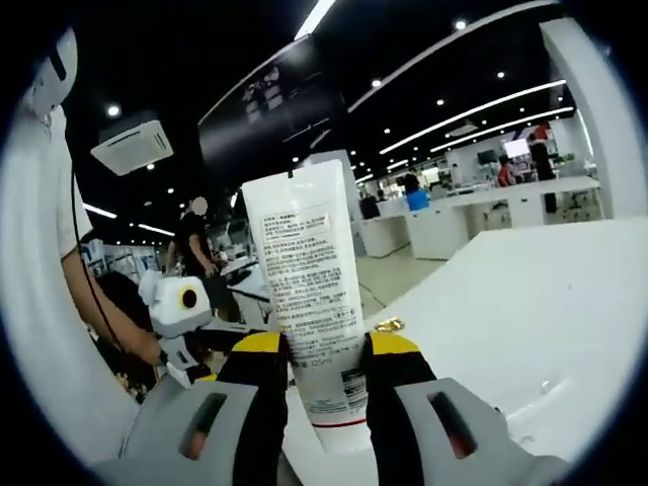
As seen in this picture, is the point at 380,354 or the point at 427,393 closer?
the point at 427,393

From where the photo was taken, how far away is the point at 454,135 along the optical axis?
4.66 meters

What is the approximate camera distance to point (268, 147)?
1.989 ft

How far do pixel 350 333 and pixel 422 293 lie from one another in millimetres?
557

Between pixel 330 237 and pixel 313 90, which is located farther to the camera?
pixel 313 90

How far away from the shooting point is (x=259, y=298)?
47.0cm

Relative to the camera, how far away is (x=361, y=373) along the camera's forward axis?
9.7 cm

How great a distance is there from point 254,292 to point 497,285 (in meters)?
0.64

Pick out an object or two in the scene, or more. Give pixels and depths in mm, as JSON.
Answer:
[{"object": "white tube", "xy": [309, 304], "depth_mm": 98}]

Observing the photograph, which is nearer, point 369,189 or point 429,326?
point 429,326

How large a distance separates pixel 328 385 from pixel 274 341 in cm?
4.0

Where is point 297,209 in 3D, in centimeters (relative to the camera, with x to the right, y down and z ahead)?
(-1.3, -1.3, 9.5)

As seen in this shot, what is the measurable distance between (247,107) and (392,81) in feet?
10.31

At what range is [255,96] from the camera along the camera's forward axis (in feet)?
1.87

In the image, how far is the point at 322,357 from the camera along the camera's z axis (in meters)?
0.10

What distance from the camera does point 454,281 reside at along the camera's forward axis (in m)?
0.55

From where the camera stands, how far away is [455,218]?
235.7cm

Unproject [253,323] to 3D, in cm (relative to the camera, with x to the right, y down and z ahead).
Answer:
(-63.3, 74.2, 170.0)
